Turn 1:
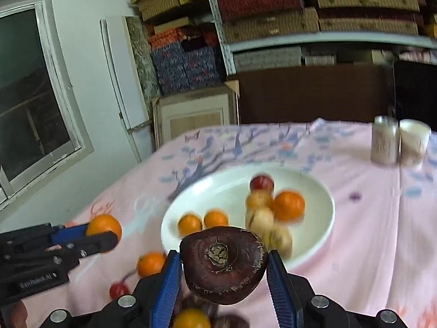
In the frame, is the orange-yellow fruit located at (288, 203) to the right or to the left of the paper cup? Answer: left
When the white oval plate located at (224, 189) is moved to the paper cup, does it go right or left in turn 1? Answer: right
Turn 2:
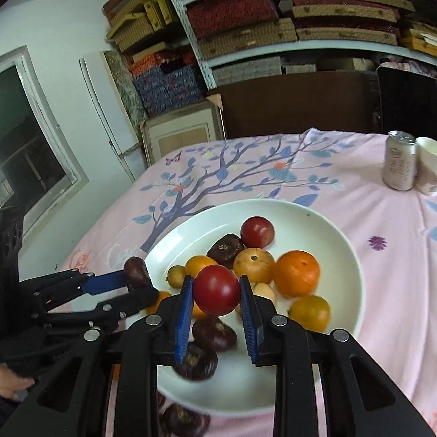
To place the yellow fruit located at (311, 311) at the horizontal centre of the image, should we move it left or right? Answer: left
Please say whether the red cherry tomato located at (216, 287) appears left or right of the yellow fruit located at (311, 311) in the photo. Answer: left
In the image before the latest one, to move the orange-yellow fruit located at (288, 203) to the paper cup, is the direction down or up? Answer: up
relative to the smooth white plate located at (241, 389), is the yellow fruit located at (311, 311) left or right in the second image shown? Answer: right
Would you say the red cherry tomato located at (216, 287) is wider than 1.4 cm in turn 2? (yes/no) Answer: yes
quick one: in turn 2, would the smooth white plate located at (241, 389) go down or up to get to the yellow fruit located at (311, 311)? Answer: up
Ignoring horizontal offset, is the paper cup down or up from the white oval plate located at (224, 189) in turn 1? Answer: up
